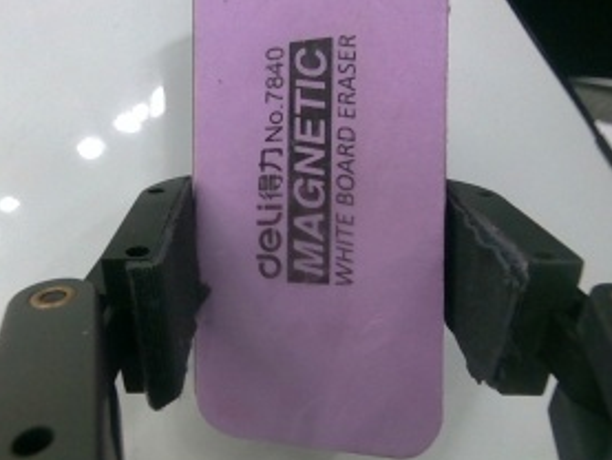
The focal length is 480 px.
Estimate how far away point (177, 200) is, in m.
0.099
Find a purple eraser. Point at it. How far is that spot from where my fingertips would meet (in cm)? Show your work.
Where the fingertips would meet: pixel (306, 240), depth ≈ 10.8 cm
Purple eraser: pixel (321, 67), depth ≈ 9.9 cm
Ahead = object depth − fingertip depth = 9.9 − 10.8 = -0.9 cm
Right of the fingertips ≈ 0.3 cm
Down from the fingertips ≈ -3.5 cm
Straight-line distance = √(ahead² + right² + down²) = √((-0.9)² + 0.3² + (-3.5)²) = 3.6 cm
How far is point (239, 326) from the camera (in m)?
0.107
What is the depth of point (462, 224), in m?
0.094
